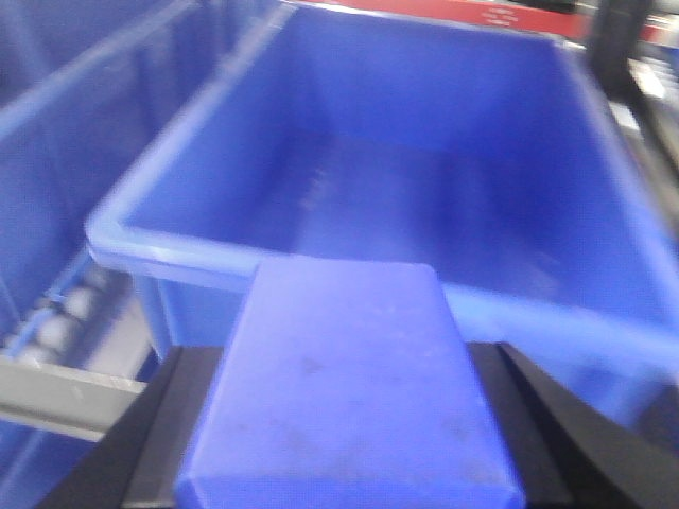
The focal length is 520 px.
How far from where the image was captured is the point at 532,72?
0.628 m

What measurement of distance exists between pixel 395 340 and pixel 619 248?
0.333 meters

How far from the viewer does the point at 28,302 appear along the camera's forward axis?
436 millimetres

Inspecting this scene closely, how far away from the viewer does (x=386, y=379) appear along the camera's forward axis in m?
0.081

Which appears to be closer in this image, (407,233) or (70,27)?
(407,233)

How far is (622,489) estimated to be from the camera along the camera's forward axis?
65 millimetres

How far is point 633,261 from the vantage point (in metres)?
0.344

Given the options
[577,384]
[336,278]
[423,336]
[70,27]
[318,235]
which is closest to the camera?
[423,336]

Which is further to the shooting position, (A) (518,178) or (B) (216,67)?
(B) (216,67)

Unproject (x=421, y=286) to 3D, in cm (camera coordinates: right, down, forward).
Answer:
(1.6, 1.0, 10.6)

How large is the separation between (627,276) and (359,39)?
432 mm

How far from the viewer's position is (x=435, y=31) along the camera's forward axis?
24.63 inches

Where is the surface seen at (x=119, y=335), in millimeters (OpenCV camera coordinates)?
(-201, 90, 477)

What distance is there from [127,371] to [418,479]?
0.430m

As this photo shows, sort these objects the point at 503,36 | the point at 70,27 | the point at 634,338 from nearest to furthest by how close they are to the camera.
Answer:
the point at 634,338
the point at 503,36
the point at 70,27

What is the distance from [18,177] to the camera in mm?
403

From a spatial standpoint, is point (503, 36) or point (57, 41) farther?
point (57, 41)

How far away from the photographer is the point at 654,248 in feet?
1.093

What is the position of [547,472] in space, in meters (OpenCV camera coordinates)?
(0.031, 0.035, 0.078)

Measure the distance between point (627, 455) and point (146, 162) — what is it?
341 millimetres

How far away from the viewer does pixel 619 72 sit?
0.849 meters

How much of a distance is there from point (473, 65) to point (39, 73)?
0.615 meters
